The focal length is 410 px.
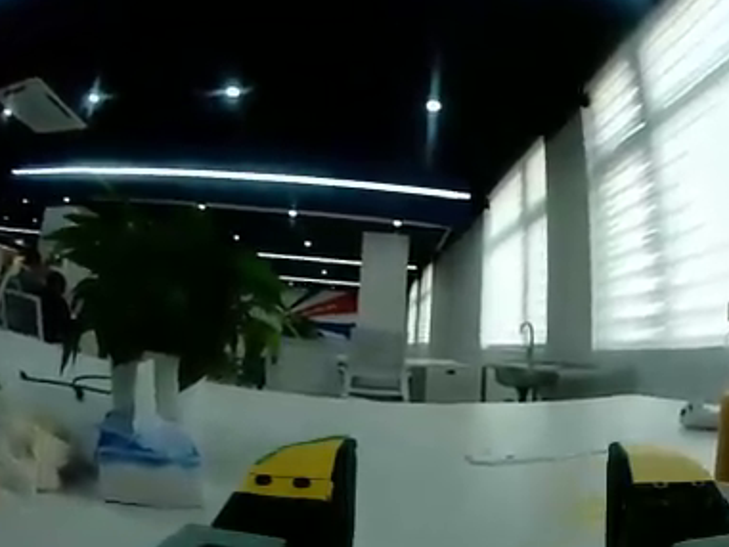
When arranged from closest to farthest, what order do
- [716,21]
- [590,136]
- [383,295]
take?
[716,21] < [590,136] < [383,295]

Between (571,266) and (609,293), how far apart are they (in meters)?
0.511

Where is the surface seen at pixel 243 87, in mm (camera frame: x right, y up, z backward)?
(-1089, 1515, -3057)

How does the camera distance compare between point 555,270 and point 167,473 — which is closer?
point 167,473

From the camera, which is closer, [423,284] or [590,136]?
[590,136]

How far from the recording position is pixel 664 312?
148.9 cm

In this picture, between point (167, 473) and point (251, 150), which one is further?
point (251, 150)

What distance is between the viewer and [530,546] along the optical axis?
0.297 metres

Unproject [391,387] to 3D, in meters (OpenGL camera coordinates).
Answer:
(0.184, -0.874, -3.052)

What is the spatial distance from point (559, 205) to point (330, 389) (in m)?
2.167

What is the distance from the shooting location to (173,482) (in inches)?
11.86

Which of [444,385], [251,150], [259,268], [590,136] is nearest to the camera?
[259,268]

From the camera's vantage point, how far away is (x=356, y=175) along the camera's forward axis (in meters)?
4.249

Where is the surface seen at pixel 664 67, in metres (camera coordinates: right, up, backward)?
(1.503, 1.128, -1.501)

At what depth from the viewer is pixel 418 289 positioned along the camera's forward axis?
5920 millimetres

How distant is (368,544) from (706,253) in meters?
1.714

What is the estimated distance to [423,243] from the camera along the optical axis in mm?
5565

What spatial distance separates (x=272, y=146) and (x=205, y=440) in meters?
3.596

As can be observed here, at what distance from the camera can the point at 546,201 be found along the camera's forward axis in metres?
2.963

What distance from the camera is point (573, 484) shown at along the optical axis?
0.451 metres

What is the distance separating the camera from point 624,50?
187.5 centimetres

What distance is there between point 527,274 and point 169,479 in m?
3.367

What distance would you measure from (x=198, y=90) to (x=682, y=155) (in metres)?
3.545
